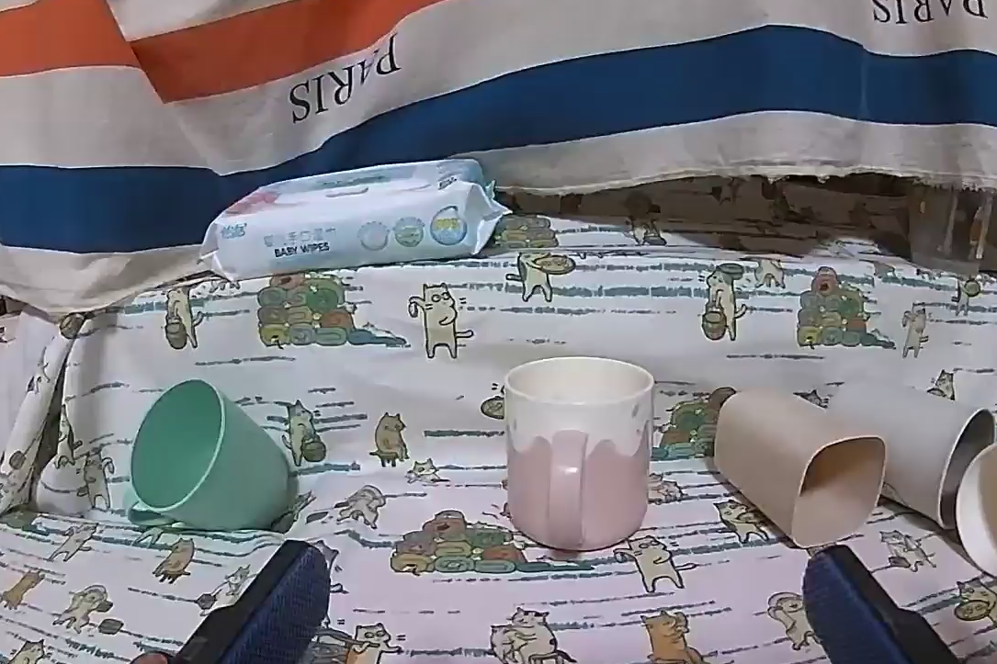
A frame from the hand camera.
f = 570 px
Query: A box must be placed so both the pink-and-white mug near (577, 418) and the green cup are to its right in the image. Which one should it sit just beside, the pink-and-white mug or the green cup?
Result: the green cup
Query: If a zoomed-in crop is centered on the green cup and I want it on the pink-and-white mug instead, which way do I slide the crop, left or right?
Result: right
